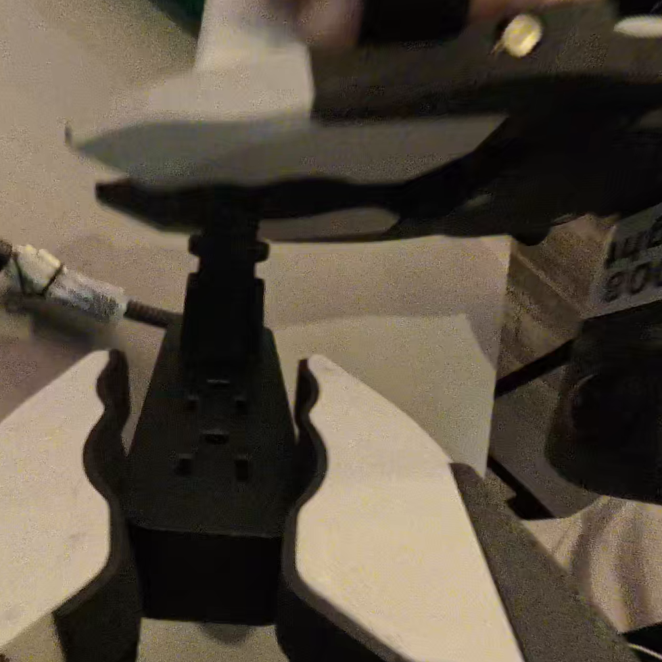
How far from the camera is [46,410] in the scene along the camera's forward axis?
9.4cm

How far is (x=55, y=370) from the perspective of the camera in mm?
228

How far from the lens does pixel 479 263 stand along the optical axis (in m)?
0.527

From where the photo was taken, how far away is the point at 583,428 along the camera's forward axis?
0.168 meters

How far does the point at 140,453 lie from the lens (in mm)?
99

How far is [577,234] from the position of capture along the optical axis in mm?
2756

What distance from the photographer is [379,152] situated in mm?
127

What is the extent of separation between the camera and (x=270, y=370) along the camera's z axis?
0.136 meters
